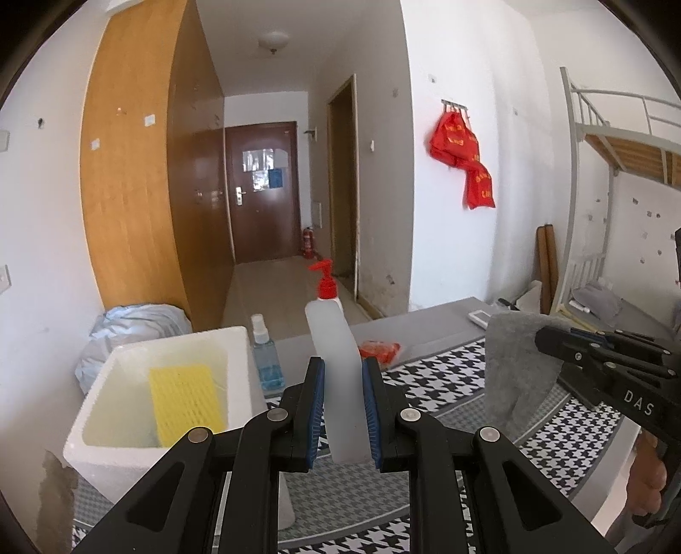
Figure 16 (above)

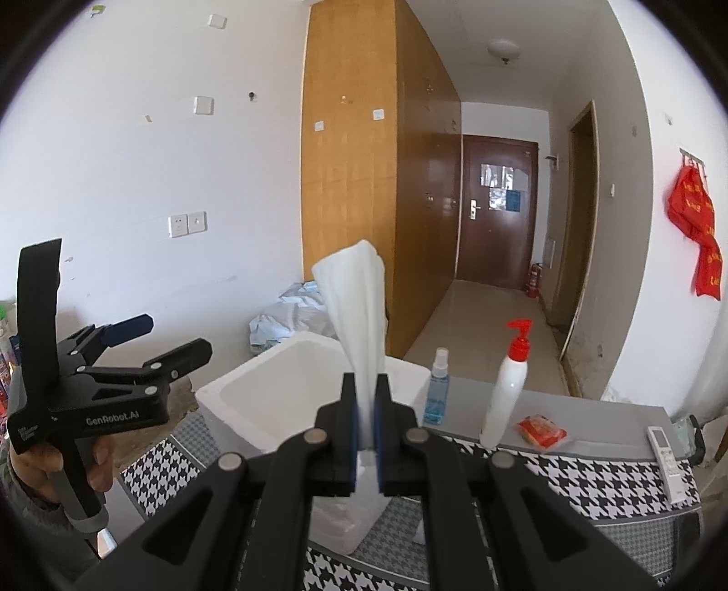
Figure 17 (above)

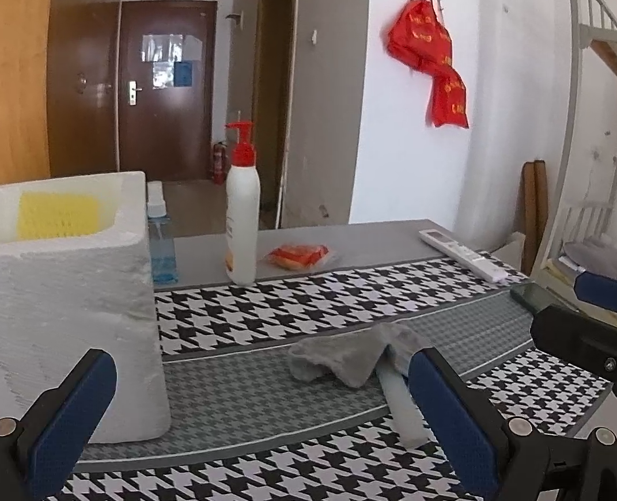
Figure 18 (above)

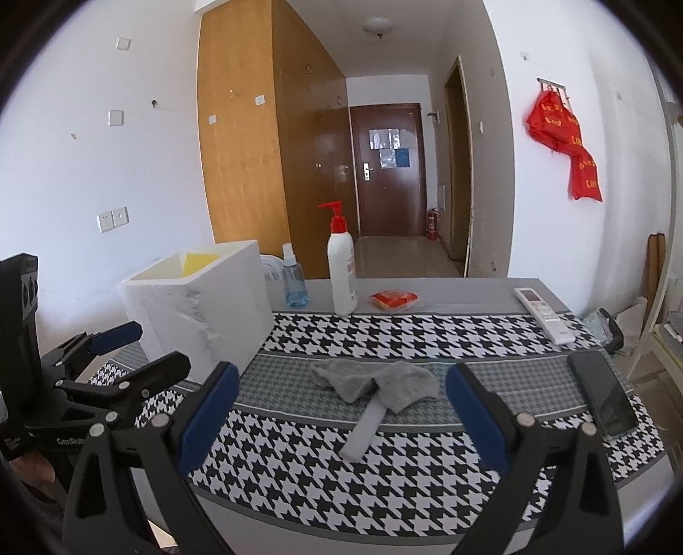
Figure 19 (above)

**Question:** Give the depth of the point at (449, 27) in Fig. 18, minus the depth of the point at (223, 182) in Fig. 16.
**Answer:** -1.67 m.

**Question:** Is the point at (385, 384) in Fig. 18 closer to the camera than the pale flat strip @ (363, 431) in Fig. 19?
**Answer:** No.

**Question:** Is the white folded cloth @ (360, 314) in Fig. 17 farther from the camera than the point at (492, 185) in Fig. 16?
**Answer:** No.

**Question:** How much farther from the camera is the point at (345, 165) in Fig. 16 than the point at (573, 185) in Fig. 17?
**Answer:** 0.71 m.

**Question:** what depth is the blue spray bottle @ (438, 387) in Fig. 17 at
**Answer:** 0.39 m.

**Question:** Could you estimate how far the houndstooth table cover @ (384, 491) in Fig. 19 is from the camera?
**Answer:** 0.18 m.

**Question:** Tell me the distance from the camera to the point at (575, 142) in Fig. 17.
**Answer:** 1.64 m.

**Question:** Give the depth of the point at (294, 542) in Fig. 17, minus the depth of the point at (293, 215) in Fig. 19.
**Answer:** -1.52 m.

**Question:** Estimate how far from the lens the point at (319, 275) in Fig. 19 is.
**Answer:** 2.09 m.

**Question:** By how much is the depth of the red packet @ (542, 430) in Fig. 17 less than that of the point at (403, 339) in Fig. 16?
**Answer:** 0.18 m.

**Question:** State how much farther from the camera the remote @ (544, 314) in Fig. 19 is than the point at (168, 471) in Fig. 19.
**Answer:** 0.32 m.

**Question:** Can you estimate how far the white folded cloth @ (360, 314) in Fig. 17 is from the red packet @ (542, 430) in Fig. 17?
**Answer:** 0.39 m.

